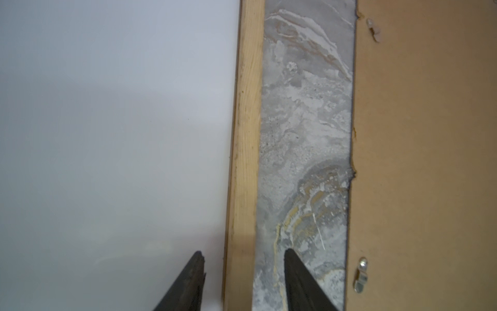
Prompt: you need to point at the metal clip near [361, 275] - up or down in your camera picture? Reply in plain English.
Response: The gripper, to aim squarely at the metal clip near [361, 275], must move in the image down.

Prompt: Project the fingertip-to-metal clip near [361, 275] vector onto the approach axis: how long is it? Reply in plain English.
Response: In the gripper's forward direction, the gap from the tips to the metal clip near [361, 275] measures 1.8cm.

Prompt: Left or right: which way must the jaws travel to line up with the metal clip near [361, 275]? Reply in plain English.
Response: To bring the tool in line with the metal clip near [361, 275], nudge it right.

